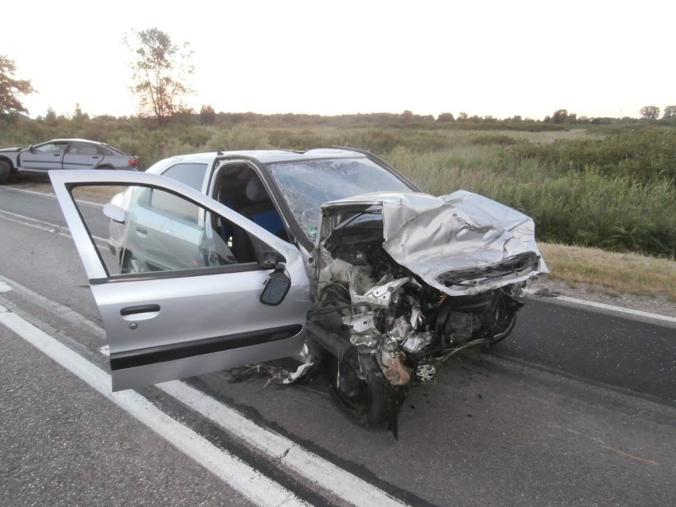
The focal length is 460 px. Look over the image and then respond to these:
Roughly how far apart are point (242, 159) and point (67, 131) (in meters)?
32.6

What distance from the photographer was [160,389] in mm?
3275

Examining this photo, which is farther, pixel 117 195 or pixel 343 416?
pixel 117 195

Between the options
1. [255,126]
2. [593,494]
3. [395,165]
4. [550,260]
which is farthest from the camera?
[255,126]

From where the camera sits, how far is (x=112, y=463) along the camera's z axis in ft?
8.27

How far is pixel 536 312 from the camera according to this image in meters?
4.64

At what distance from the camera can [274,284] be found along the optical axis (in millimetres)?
2896

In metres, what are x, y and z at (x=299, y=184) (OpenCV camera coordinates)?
(-0.32, -0.57, 3.75)

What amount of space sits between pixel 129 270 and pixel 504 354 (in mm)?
2916

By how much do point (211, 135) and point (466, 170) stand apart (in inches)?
721

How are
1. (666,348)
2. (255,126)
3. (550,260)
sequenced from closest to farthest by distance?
(666,348)
(550,260)
(255,126)

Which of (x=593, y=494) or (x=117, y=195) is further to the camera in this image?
(x=117, y=195)

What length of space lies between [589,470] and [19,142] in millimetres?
30494

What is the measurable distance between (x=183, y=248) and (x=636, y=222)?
25.9 feet

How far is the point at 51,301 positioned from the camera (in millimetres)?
4957

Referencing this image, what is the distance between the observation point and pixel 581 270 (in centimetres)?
576

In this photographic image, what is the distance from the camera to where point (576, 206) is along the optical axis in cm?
867

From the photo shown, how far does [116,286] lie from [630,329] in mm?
4289

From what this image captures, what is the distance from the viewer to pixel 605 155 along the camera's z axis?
13391mm

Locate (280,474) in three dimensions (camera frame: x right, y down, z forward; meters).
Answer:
(-0.30, 1.16, 2.40)

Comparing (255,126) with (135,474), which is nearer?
(135,474)

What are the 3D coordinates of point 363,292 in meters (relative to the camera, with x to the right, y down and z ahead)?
(0.16, 0.23, 2.76)

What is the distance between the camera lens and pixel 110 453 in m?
2.60
